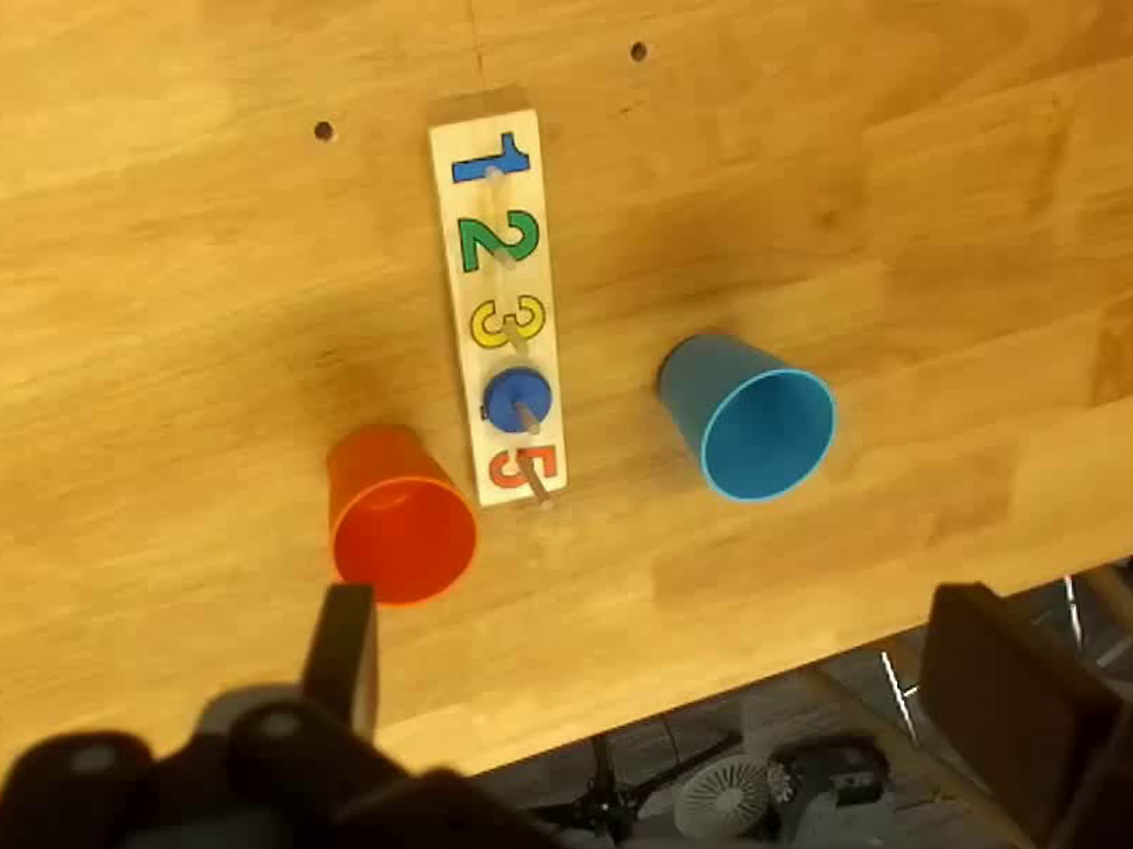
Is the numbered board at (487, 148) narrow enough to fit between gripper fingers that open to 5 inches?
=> Yes
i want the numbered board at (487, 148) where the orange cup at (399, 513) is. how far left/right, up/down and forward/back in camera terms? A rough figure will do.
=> Left 2 inches, down 7 inches and forward 4 inches
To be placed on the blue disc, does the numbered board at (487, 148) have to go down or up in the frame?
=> Down
